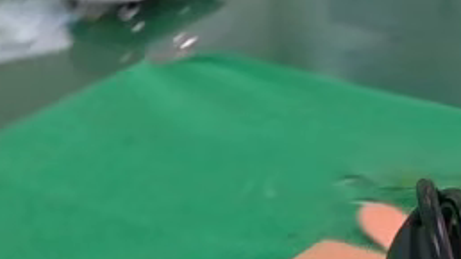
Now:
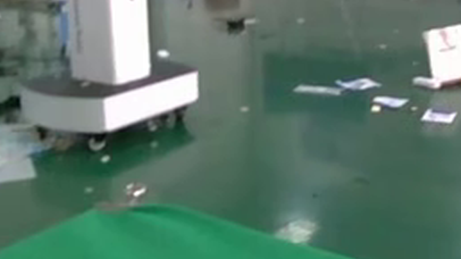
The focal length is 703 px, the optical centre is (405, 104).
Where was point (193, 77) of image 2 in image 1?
out of view
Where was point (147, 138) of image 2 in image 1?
[177, 4]
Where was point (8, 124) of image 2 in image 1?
out of view
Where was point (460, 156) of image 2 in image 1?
out of view
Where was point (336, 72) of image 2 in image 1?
out of view
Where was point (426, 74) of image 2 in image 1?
out of view
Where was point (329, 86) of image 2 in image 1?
out of view
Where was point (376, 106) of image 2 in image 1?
out of view
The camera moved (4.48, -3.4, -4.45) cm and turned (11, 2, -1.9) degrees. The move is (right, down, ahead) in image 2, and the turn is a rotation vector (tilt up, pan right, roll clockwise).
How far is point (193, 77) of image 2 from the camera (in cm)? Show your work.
Match in image 1: out of view, so can't triangulate
Depth ≈ 330.1 cm
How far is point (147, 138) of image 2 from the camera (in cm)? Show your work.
Match in image 1: (177, 4)
Lens distortion: small
Corrected for the turn = (177, 4) rotated by (-11, -2, 1.9) degrees = (153, 131)
Shift in y = 131 - 138 = -7 px, too small to triangulate
Depth ≈ 322.5 cm
